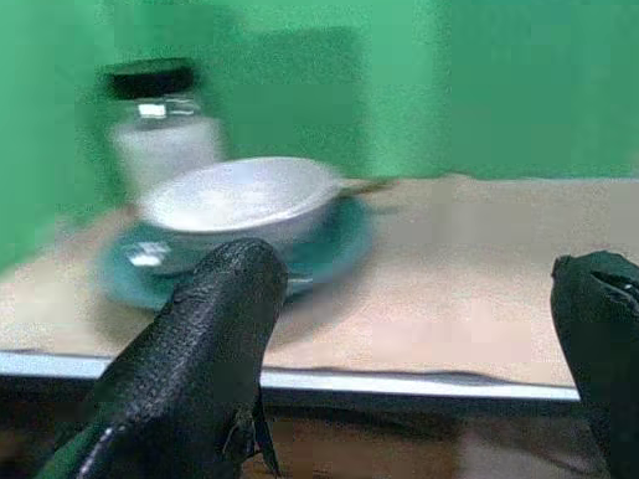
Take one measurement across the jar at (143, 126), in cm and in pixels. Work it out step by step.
Real span ≈ 9.3 cm
Endpoints: (111, 137), (200, 108)
Span in the image = √((200 − 111)² + (137 − 108)²) = 94 px
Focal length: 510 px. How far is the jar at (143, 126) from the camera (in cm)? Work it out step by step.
Depth = focal length × real span ÷ span in the image = 510 × 9.3 ÷ 94 = 50.5 cm
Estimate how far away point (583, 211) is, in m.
0.48
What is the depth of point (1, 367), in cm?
33.1
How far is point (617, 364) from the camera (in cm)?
7.6
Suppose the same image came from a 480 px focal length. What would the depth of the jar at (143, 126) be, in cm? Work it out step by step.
Depth = focal length × real span ÷ span in the image = 480 × 9.3 ÷ 94 = 47.5 cm
